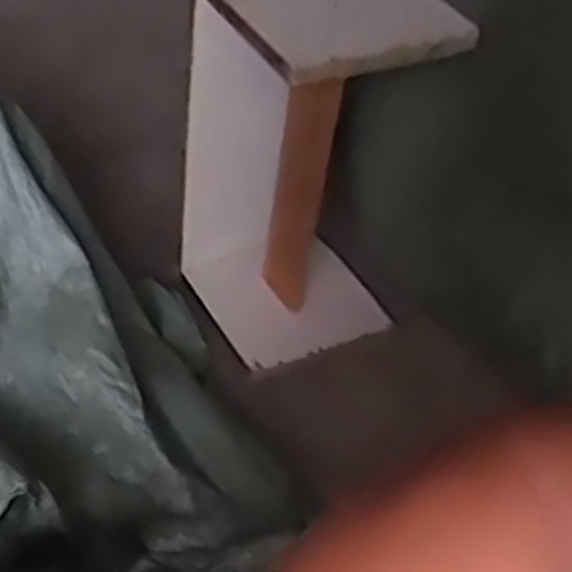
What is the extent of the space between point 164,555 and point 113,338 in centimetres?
23.6

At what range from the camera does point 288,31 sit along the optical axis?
3.231 feet

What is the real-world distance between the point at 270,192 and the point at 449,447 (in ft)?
1.221

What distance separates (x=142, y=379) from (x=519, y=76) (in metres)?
0.481

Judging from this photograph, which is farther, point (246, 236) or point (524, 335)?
point (246, 236)

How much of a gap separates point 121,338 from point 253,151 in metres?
0.276

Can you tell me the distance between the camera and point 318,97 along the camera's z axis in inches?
41.38

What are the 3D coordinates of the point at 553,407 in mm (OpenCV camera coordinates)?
(293, 136, 1035)

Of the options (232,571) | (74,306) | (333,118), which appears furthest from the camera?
(333,118)

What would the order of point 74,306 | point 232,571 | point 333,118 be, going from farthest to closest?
point 333,118 → point 74,306 → point 232,571

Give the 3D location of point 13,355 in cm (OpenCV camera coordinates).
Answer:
(-29.4, 7.4, 96.1)

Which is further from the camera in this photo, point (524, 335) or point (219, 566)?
point (524, 335)

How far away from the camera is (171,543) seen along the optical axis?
90.8 centimetres

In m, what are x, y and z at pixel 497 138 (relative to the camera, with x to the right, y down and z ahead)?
(0.208, -0.144, 0.958)

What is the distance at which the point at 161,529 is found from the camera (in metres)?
0.915

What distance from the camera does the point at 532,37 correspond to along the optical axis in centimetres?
84.0

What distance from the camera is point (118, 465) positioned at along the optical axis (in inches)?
36.90

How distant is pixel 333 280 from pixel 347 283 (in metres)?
0.020

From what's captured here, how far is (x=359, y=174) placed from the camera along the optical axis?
3.812ft

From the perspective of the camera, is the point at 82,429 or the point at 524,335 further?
the point at 524,335

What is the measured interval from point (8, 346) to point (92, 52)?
107.0 centimetres

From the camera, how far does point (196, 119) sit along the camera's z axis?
1078mm

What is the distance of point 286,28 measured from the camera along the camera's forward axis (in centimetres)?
98.3
